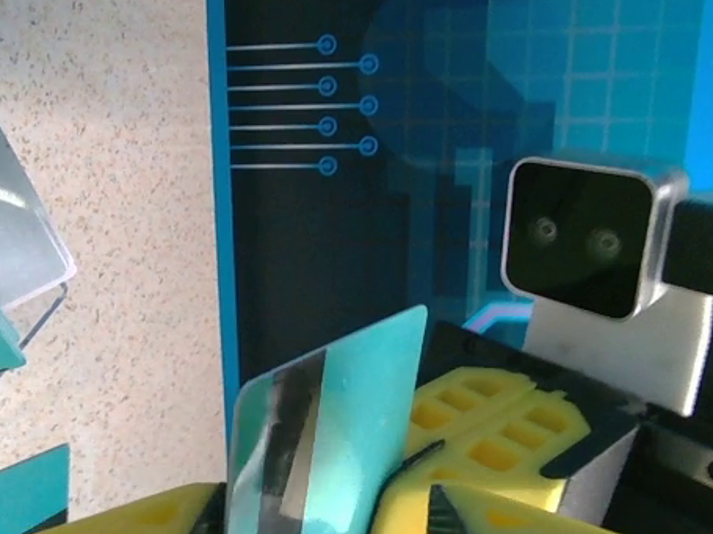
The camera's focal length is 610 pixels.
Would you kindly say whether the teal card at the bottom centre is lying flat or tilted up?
Tilted up

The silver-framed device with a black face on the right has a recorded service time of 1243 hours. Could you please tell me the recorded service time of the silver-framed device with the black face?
1243 hours

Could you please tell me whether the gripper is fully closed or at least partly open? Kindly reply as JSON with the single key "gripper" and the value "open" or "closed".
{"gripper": "open"}

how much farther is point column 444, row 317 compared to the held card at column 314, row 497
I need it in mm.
504 millimeters

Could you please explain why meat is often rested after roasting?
Resting lets the juices redistribute and thicken, so less is lost when the meat is carved.

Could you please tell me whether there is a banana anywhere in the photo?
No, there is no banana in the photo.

